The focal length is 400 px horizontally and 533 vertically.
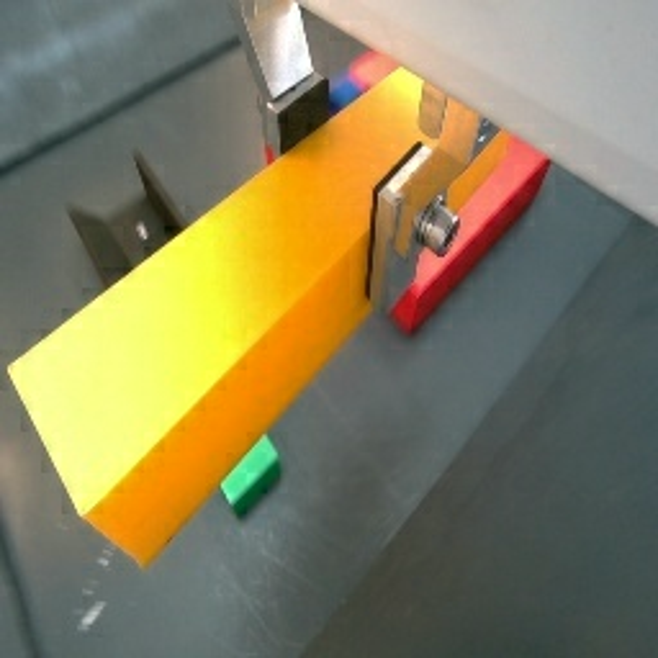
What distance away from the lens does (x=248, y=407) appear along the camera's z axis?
12.1 cm

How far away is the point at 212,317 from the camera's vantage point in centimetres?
11.1

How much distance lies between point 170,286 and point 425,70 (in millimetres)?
80

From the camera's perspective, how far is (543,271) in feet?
1.422

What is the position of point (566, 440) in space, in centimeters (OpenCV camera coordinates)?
(17.2, 5.9, 27.9)

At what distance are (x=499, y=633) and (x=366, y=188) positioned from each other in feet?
0.634

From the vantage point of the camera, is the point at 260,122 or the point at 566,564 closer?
the point at 566,564

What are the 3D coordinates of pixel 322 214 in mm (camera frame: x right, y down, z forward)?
(0, -28, 132)

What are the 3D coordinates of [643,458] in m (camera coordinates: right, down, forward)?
(0.194, 0.059, 0.240)

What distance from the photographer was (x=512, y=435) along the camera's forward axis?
1.027 ft

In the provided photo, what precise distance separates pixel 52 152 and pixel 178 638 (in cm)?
47.5

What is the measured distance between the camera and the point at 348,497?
13.09 inches

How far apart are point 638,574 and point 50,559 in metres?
0.391

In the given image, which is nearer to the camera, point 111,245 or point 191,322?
point 191,322

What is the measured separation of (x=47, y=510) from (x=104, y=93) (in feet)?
1.374

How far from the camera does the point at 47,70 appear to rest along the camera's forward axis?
1.670ft

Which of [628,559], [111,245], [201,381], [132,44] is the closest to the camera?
[201,381]

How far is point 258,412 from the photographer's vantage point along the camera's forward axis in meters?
0.128

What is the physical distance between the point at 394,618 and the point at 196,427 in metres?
0.210

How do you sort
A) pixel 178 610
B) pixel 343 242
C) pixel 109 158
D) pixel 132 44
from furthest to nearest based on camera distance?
pixel 132 44
pixel 109 158
pixel 178 610
pixel 343 242

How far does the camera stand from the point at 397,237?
12.5 cm

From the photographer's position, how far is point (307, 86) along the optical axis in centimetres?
14.4

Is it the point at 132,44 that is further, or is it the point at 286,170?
the point at 132,44
